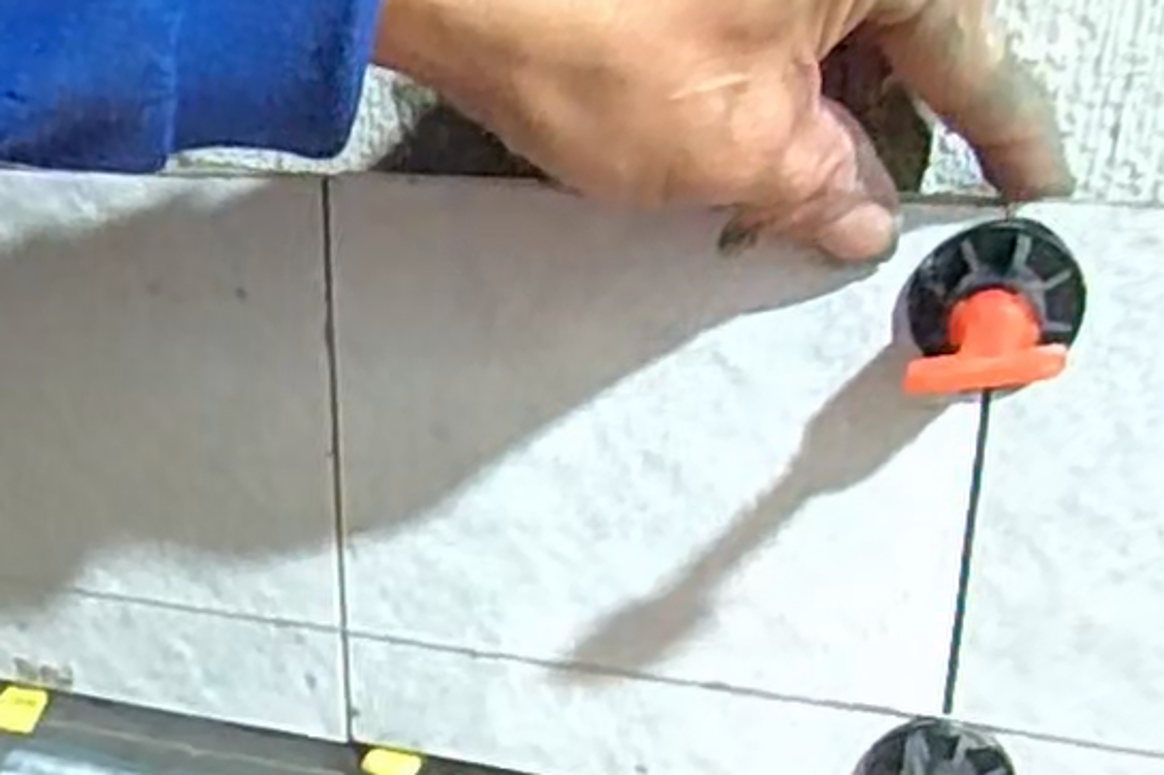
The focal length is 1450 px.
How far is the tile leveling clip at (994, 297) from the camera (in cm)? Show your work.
Opposite edges: (901, 307), (1086, 307)
True size ≈ 3.6 cm
Apparent size = 1086 - 901 = 185 px
Depth = focal length · true size / apparent size = 1450 · 3.6 / 185 = 28.2 cm
